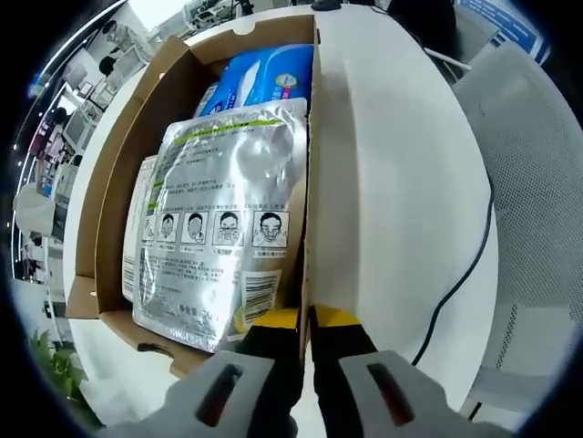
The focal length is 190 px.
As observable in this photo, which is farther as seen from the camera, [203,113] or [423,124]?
[423,124]

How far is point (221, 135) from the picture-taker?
0.11 meters

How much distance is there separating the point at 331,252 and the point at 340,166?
7.5 centimetres

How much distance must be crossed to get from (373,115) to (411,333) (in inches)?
8.34

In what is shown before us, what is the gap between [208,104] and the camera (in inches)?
5.49

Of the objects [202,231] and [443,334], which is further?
[443,334]

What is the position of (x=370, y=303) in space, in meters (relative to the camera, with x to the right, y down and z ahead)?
(0.053, 0.064, 0.136)

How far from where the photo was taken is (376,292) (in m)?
0.14

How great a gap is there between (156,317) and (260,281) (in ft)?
0.24

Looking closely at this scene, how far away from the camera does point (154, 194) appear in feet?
0.34

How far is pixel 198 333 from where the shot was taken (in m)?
0.08

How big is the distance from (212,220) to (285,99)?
9.3 centimetres

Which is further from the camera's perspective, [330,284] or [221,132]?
[330,284]

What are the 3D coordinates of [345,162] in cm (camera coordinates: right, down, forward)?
(3.8, -5.2, 16.3)

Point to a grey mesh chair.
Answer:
(537, 182)

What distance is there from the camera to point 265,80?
12.0 cm

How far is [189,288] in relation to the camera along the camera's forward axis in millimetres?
84

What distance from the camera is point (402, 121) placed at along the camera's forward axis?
0.17 metres

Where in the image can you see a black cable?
(466, 274)
